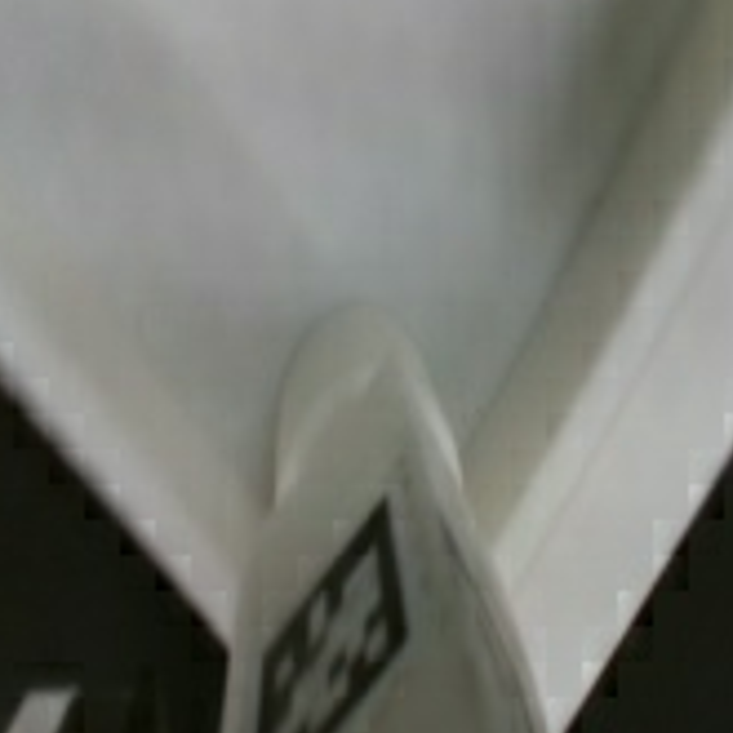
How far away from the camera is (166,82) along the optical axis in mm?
134

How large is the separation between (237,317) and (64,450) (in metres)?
0.04

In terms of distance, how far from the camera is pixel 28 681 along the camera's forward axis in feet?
0.49

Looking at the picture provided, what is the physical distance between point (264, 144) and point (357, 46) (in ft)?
0.07

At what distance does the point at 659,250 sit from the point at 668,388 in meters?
0.01

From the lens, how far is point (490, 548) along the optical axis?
0.419ft

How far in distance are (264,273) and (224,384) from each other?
0.049ft

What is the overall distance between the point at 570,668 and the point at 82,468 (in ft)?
0.32

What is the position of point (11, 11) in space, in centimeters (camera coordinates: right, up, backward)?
(-6.3, 3.5, -12.9)

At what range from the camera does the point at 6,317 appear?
0.444 feet

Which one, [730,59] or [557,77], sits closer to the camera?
[730,59]

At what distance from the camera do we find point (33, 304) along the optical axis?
136 millimetres

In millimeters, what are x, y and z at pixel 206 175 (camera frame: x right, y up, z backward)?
(-31, 21, -137)

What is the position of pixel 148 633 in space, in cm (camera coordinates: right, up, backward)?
(-4.5, -3.1, -15.0)

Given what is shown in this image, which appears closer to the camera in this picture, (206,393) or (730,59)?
(730,59)

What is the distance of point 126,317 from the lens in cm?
13.9

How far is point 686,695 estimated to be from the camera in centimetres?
17.0

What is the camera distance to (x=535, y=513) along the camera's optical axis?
12.7 cm

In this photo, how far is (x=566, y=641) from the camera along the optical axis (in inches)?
5.15

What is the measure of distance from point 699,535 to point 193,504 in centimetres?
11.7
